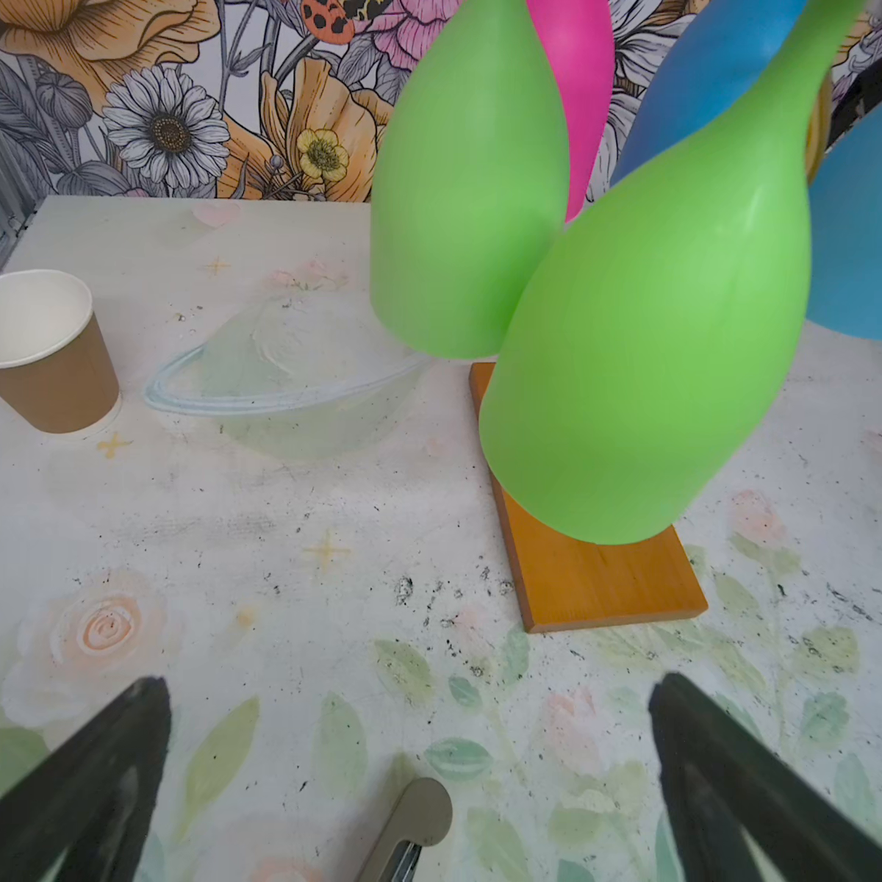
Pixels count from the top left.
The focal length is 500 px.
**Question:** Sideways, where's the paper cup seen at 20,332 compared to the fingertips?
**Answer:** It's 28.0 centimetres to the left.

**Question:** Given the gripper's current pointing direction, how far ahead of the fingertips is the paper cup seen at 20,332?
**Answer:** Approximately 29.2 centimetres.

